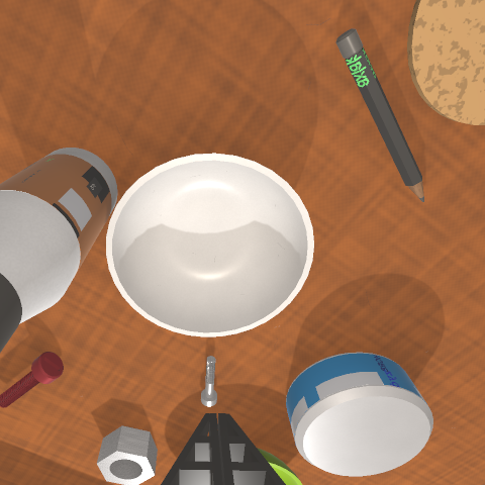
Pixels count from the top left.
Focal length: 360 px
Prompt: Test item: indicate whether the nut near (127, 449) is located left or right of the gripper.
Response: left

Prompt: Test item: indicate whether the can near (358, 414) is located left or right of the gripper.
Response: right

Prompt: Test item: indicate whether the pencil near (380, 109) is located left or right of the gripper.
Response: right

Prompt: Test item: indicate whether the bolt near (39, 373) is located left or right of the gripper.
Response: left

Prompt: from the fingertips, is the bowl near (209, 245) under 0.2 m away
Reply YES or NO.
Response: YES

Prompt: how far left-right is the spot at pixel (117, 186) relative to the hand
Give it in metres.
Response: left: 0.050

